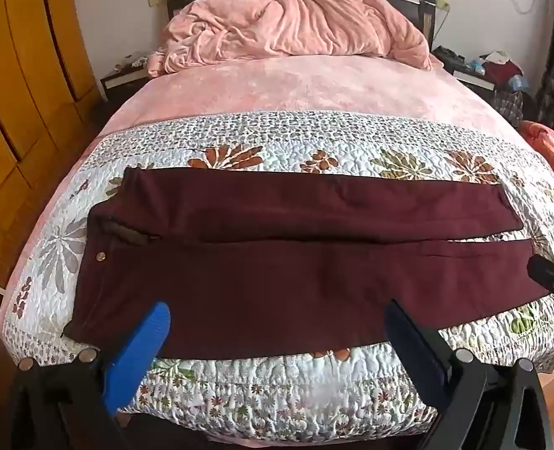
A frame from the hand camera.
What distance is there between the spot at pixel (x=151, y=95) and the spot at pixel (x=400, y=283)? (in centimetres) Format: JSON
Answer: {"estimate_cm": 107.2}
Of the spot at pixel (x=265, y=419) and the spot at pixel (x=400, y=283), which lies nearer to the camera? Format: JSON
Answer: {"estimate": "spot at pixel (x=265, y=419)"}
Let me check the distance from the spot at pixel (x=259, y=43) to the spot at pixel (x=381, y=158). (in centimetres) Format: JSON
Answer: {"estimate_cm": 89.5}
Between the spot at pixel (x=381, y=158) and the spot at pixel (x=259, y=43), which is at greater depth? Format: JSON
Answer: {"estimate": "spot at pixel (x=259, y=43)"}
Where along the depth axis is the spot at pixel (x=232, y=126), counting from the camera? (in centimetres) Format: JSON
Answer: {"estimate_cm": 61.5}
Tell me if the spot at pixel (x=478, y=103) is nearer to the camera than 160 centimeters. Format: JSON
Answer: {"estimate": true}
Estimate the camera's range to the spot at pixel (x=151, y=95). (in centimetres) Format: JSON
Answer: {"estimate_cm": 87.6}
